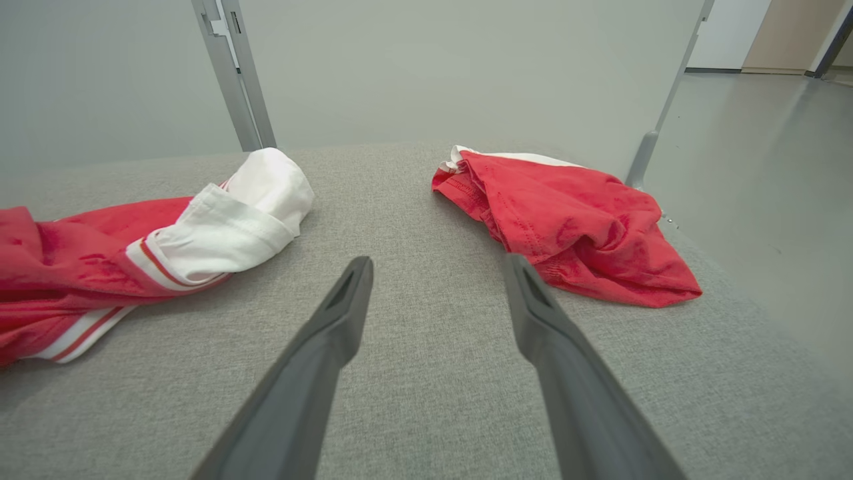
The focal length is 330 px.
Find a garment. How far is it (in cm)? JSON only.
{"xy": [564, 215], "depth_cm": 20.2}
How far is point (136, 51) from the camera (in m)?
0.575
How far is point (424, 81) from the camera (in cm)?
70.2
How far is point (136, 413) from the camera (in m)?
0.160
